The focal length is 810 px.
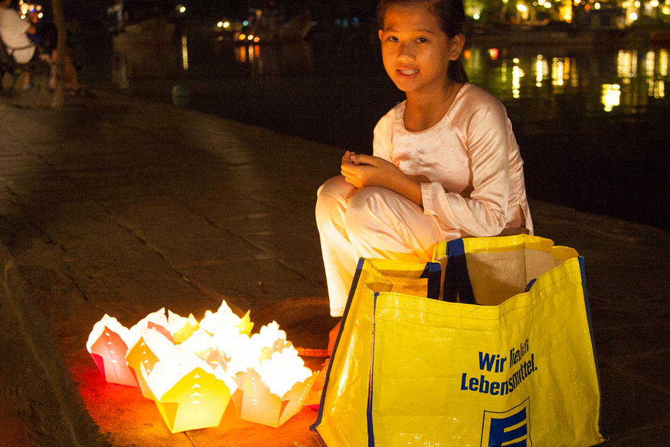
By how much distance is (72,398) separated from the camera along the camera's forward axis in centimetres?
276

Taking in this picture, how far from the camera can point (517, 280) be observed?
88.9 inches

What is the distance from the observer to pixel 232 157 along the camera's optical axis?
770 cm

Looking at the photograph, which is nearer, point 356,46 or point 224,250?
point 224,250

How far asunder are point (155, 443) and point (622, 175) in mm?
6623

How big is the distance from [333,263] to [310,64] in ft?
93.6

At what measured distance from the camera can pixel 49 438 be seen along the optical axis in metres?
2.76

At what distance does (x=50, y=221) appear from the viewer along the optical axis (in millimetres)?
5242

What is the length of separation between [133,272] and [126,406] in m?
1.52

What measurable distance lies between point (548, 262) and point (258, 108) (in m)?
12.8

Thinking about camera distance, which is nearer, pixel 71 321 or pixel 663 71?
pixel 71 321

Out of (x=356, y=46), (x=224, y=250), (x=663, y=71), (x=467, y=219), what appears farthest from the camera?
(x=356, y=46)

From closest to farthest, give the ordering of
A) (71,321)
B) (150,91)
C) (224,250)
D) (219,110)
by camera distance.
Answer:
(71,321), (224,250), (219,110), (150,91)

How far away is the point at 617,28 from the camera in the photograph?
193ft

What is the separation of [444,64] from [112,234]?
3.01 metres

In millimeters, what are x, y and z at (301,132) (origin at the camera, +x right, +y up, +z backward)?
(-471, 1283, -11581)

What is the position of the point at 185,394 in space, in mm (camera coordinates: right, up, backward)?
(-432, -497, -2375)

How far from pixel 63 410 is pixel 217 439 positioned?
77 cm

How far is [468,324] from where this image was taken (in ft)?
6.44

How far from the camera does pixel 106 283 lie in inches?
154

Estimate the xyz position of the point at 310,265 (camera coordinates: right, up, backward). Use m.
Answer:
(-0.13, -0.21, -4.17)

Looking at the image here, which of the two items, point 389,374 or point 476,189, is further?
point 476,189

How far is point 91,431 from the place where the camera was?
98.2 inches
